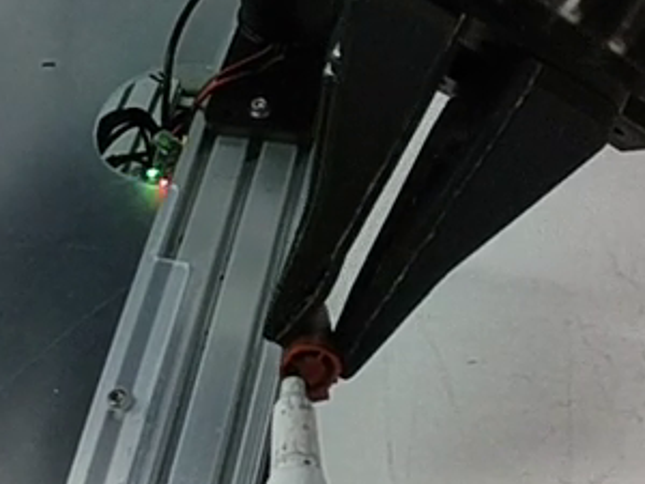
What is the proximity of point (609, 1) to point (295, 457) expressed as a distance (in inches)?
3.36

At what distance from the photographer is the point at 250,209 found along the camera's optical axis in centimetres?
42.7

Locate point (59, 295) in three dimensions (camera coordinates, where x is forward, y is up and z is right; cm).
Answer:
(40.0, -3.1, -14.8)

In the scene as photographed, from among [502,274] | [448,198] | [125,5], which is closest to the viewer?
[448,198]

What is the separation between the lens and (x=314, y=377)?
0.150 meters

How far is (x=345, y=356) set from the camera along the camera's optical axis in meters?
0.154

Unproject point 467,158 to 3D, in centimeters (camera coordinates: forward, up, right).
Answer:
(14.0, 1.6, 2.8)

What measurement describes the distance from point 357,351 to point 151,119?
35.2 centimetres

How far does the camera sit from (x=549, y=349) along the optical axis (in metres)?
0.386

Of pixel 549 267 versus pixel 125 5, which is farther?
pixel 125 5

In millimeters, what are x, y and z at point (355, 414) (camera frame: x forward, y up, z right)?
(370, -87, 17)

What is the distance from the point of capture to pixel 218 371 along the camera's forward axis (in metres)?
0.374

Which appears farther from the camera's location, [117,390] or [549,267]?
[549,267]

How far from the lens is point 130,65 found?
501 mm

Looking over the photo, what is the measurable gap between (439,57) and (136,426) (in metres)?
0.282

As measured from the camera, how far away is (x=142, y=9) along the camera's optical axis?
53.3 cm

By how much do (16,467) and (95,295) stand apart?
107 mm

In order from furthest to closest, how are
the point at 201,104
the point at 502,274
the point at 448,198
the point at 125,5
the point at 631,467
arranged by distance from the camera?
the point at 125,5
the point at 201,104
the point at 502,274
the point at 631,467
the point at 448,198

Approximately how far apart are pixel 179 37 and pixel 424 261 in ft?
1.316

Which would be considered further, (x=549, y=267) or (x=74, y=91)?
(x=74, y=91)

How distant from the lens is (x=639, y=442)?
35.5cm

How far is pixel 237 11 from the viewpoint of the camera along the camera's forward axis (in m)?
0.488

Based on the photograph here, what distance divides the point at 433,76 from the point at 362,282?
0.150 ft
